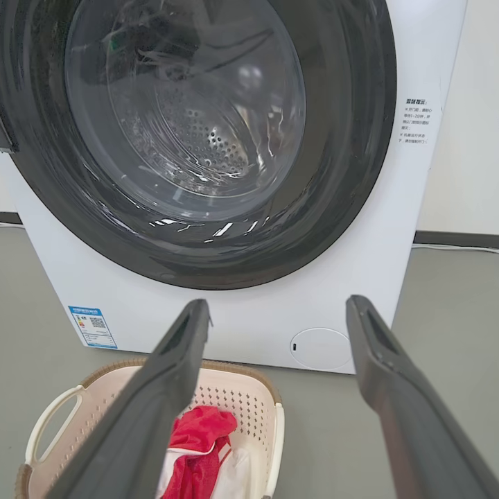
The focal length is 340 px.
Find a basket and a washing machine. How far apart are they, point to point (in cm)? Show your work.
Basket: pixel (233, 389), depth ~ 50.7 cm
Washing machine: pixel (212, 127), depth ~ 45.8 cm
Difference in the image plane ~ 37.3 cm
Depth difference = 50.7 - 45.8 = 4.9 cm
Total distance = sqrt(difference in the image plane**2 + depth difference**2) = sqrt(37.3**2 + 4.9**2) = 37.6 cm
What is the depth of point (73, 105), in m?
0.433
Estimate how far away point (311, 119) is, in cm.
38.0
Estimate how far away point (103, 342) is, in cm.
67.9
